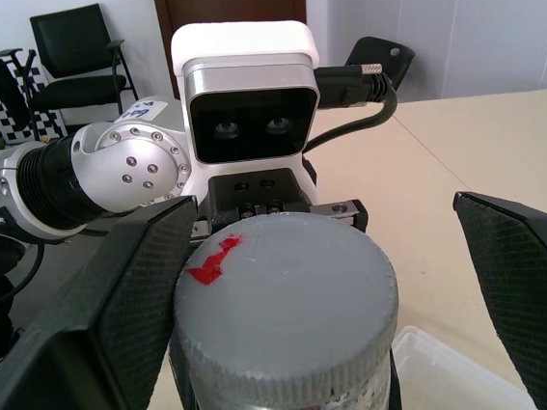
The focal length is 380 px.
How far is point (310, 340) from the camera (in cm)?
6.7
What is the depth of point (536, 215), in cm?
7.5
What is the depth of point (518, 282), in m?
0.07
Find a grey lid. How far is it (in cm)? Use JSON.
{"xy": [291, 327], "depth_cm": 7.0}
